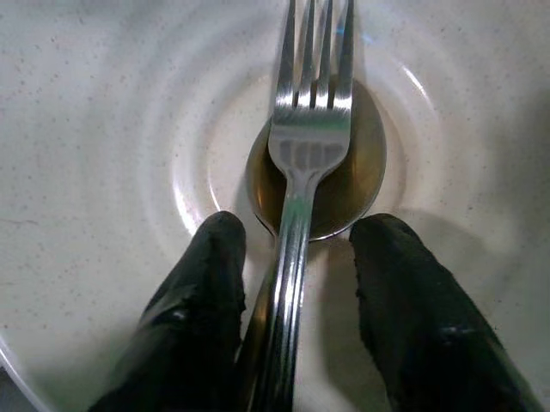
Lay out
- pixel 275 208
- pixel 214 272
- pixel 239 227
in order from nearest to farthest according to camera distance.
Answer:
1. pixel 214 272
2. pixel 239 227
3. pixel 275 208

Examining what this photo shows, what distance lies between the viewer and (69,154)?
12.5cm

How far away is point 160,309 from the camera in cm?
6.4

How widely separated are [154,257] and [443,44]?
0.128 metres

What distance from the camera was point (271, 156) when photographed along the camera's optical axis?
0.111m

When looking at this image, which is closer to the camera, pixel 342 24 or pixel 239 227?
pixel 239 227

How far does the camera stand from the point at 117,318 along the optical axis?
0.383ft

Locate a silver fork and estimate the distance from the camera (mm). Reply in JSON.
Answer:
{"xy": [307, 136], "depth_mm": 113}

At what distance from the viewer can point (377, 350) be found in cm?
7.5

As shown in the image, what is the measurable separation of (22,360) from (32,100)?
0.284ft

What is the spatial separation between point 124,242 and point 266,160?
2.33 inches

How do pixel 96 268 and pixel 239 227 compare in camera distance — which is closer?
pixel 239 227

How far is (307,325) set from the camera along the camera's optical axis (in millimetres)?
118

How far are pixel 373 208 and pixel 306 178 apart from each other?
0.128ft

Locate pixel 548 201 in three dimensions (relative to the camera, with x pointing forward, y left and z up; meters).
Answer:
(0.108, -0.085, 0.001)

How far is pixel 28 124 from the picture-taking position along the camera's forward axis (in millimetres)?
121

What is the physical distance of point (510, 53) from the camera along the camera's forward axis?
0.116 metres

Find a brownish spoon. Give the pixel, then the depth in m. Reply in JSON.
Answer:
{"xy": [364, 184], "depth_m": 0.123}

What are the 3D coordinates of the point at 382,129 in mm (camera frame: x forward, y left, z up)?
(130, -40, 28)
